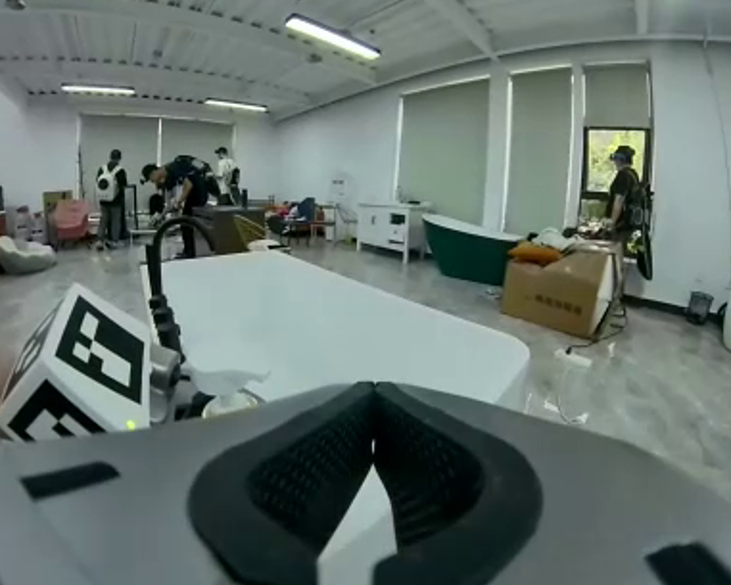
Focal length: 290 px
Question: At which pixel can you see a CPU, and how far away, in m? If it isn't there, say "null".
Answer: null

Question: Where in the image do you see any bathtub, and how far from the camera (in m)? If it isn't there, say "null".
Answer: (469, 252), 2.96 m

